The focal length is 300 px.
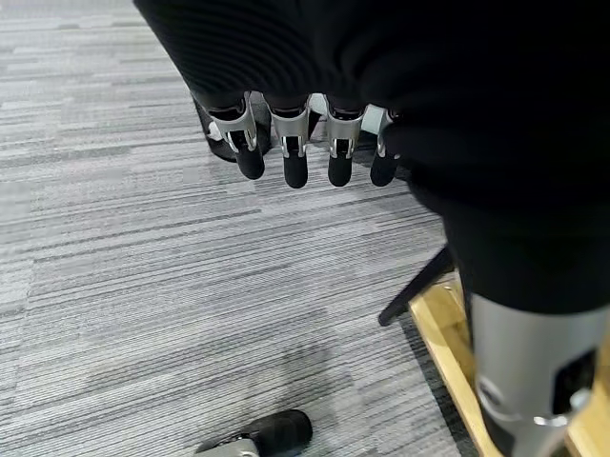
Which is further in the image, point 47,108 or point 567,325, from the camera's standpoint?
point 47,108

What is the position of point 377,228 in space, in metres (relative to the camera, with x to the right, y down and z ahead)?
(0.157, -0.040, 0.706)

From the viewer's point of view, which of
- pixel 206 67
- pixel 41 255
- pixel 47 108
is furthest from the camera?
pixel 47 108

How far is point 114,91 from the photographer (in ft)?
2.720

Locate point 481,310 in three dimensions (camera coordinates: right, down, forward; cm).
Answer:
(4.2, 1.6, 7.3)

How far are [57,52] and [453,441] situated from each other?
4.640ft

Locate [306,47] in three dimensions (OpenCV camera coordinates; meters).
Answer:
(-0.001, -0.044, 0.065)

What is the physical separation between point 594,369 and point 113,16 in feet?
4.960

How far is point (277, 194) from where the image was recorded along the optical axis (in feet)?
2.349

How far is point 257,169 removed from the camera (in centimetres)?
17.4

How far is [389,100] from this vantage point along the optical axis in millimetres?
62

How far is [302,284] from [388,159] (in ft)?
1.500

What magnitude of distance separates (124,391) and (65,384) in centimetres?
9.1

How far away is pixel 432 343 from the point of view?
1.603 ft

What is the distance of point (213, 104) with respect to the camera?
0.103 m

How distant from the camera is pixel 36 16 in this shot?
3.266 ft

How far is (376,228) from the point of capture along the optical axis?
0.708m

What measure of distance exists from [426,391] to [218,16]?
60.7cm

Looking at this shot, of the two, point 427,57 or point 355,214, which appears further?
point 355,214

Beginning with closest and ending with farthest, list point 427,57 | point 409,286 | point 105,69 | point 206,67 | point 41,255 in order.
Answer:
point 427,57 → point 206,67 → point 409,286 → point 41,255 → point 105,69

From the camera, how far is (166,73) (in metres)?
0.910

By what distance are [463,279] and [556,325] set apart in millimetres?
20

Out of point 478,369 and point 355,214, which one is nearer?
point 478,369
